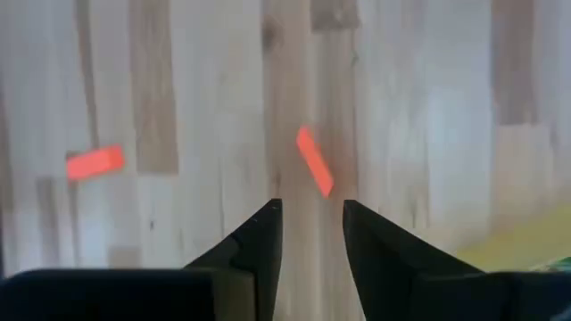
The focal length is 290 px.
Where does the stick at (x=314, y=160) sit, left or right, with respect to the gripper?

Confirmed: right.

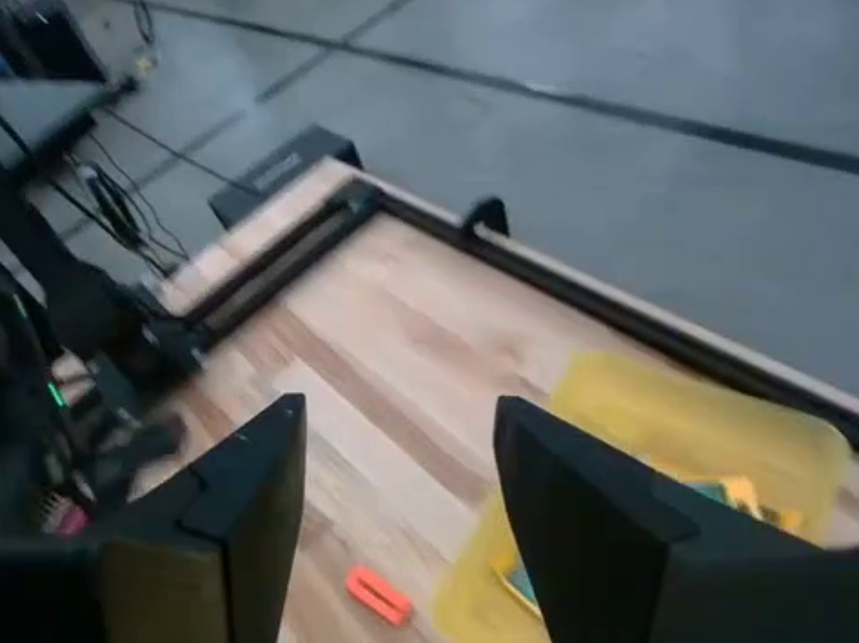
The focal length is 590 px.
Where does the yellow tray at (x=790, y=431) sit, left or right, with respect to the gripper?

Confirmed: right.

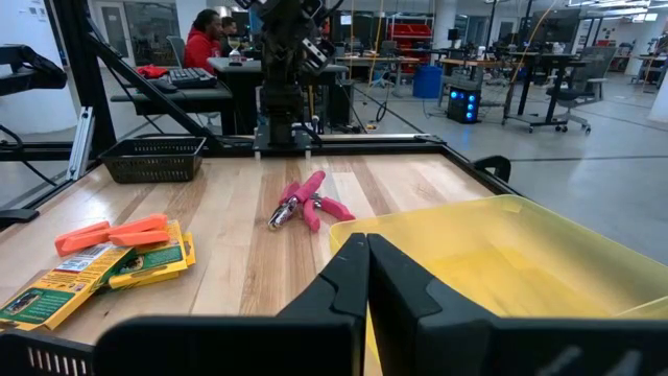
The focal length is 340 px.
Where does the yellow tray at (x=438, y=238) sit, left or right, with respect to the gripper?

Confirmed: right.

